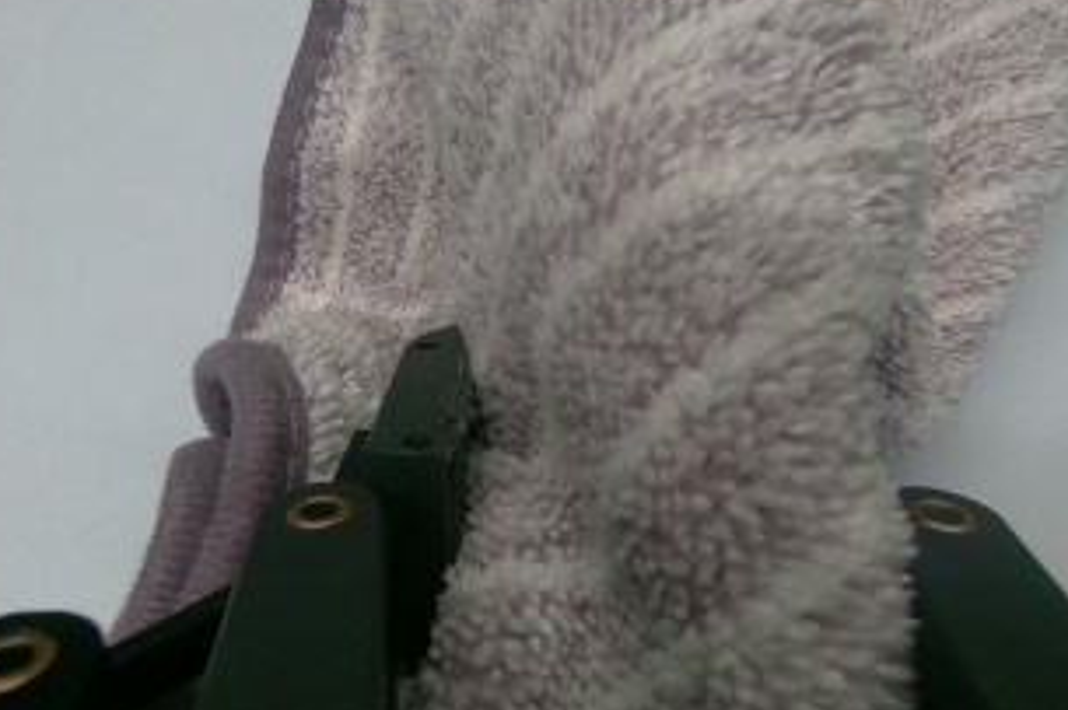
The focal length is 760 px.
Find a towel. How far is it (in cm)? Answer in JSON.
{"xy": [681, 166], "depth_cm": 6.6}
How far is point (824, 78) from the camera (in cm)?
6.3
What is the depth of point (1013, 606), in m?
0.061
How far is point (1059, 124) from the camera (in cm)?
10.3
